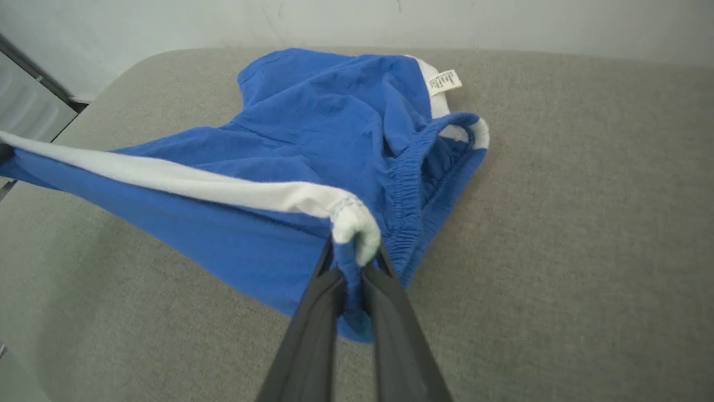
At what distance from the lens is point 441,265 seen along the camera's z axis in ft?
0.58

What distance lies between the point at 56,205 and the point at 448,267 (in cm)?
43.1

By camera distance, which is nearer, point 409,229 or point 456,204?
point 409,229

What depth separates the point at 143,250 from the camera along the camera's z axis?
23.6 cm

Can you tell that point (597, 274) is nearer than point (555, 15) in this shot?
Yes

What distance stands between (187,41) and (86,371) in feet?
2.30

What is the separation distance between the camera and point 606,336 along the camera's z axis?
0.14 m

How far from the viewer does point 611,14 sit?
316 mm

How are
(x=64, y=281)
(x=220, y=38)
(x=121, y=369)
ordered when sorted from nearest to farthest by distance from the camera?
(x=121, y=369), (x=64, y=281), (x=220, y=38)

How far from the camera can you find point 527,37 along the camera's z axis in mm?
377

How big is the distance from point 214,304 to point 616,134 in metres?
0.33

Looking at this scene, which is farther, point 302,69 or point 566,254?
point 302,69

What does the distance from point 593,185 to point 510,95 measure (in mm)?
108

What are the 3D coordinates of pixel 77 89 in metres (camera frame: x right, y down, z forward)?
(-1.236, -0.486, 1.173)

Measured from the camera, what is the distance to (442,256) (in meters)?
0.18

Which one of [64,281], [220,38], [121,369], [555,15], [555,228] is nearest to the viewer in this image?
[555,228]

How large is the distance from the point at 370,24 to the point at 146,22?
22.69 inches

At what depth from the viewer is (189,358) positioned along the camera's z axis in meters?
0.19

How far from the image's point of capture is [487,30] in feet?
1.28

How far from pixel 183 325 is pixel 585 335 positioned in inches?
10.01

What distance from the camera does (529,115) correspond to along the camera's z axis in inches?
9.01

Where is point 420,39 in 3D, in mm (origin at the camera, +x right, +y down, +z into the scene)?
(104, -254, 438)

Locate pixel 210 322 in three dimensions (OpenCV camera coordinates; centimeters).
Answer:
(-10.2, 8.7, 19.2)
